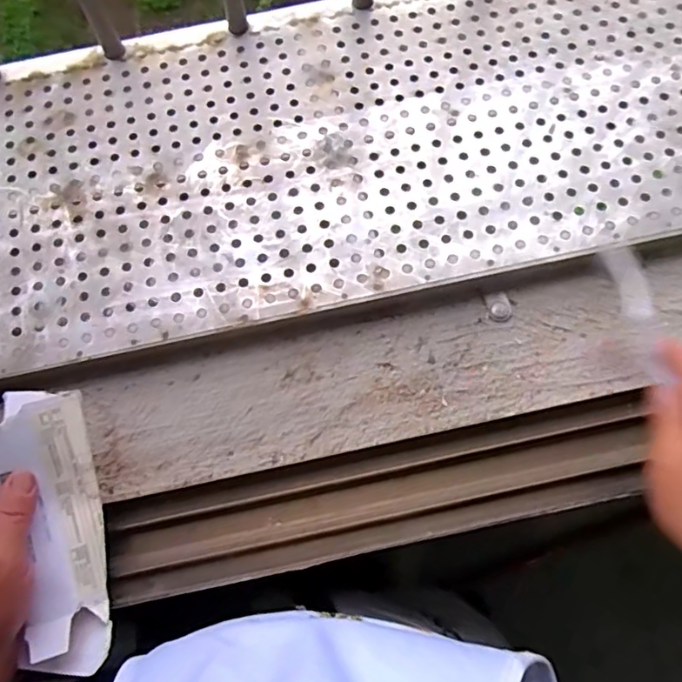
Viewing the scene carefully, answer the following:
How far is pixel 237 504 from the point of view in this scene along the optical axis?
0.387 meters

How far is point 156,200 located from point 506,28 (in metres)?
0.343

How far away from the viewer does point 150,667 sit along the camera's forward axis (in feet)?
0.878

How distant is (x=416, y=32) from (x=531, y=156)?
0.519 feet

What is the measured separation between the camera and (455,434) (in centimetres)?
40.0

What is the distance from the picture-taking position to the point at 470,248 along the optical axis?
17.32 inches

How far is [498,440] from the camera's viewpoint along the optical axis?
0.399m

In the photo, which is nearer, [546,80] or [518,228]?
[518,228]

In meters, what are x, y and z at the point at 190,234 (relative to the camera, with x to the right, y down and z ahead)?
(-0.120, -0.084, 0.444)

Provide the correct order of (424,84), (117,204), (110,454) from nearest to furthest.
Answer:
(110,454) → (117,204) → (424,84)

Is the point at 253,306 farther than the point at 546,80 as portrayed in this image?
No

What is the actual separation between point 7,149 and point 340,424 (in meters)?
0.348

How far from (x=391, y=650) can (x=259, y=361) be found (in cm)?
23.0

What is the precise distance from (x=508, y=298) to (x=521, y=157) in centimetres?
11.8

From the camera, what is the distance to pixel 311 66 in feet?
1.630

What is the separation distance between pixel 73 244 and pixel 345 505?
0.946 ft

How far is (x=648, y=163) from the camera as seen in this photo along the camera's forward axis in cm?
46.4

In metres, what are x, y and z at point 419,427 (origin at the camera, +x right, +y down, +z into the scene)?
(0.057, 0.064, 0.417)

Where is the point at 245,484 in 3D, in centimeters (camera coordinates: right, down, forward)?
(-6.7, 10.0, 39.1)

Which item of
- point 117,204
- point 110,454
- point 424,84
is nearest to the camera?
point 110,454

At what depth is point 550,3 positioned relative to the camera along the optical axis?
52.1 centimetres

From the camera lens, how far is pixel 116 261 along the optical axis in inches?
17.04
